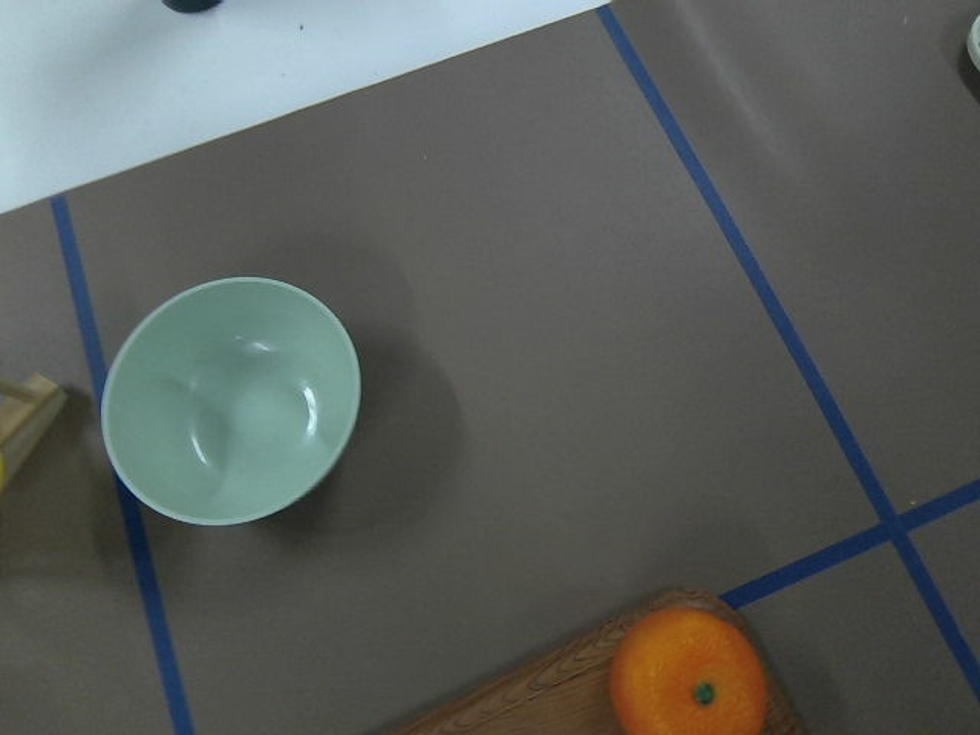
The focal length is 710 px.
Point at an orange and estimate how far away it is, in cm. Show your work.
Location: (685, 674)
Opposite edges: (611, 671), (763, 671)
Size in the image = 763 - 611 = 152 px
Real size ≈ 6.9 cm
Distance from the camera = focal length · real size / size in the image = 710 · 6.9 / 152 = 32.2 cm
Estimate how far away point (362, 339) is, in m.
0.443
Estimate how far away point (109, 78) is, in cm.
59.1
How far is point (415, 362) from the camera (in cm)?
43.8
